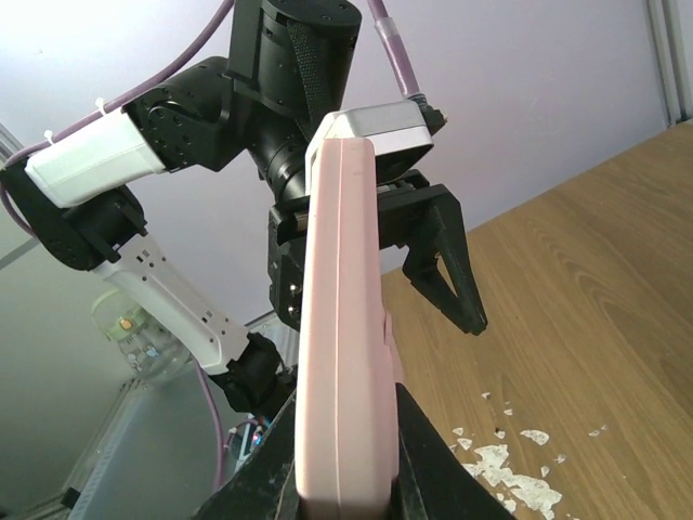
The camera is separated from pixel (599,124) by 73.4 centimeters.
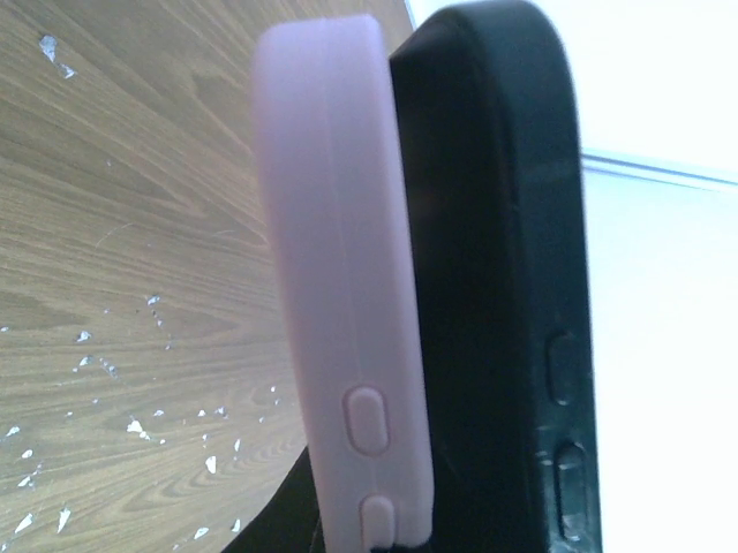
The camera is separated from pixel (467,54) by 5.1 centimeters.
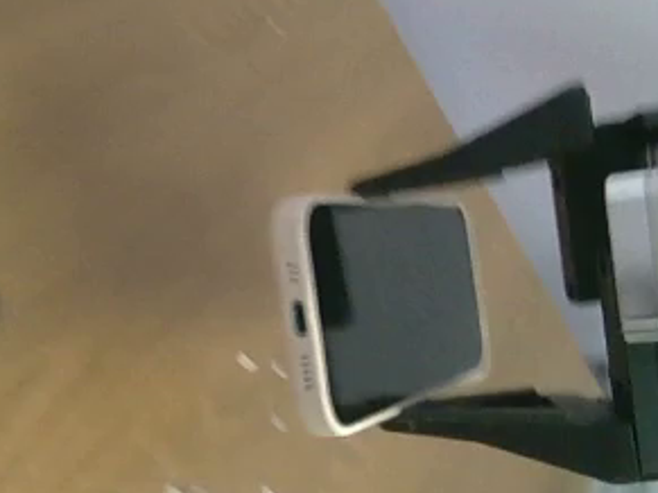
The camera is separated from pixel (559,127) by 28.1 centimeters.
